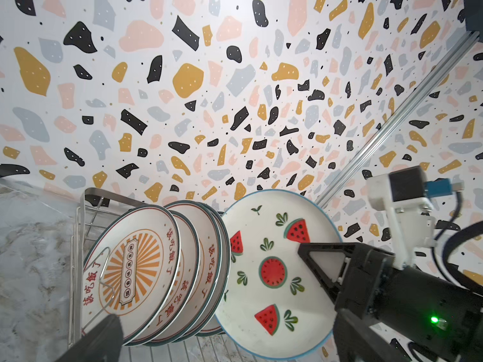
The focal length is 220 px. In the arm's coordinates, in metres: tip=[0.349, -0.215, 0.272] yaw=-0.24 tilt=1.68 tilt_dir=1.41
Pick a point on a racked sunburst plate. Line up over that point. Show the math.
Racked sunburst plate: at (129, 287)
Spot straight below the gripper: below the picture
Offset right in the picture ≈ -0.036 m
Offset up in the picture ≈ 0.166 m
Picture right, in the arm's axes = (cos(yaw), sin(yaw)) = (cos(-0.24), sin(-0.24)) = (0.971, -0.238)
Picture up, in the arm's axes = (-sin(yaw), cos(yaw)) = (0.238, 0.971)
Move = offset right · picture right + offset up · picture up = -0.036 · (0.971, -0.238) + 0.166 · (0.238, 0.971) = (0.005, 0.170) m
Target = tip + move = (0.349, -0.215) + (0.005, 0.170) = (0.354, -0.045) m
Distance to move = √(0.005² + 0.170²) = 0.170 m
Lined up already (within 0.02 m)? 0.170 ≥ 0.02, so no
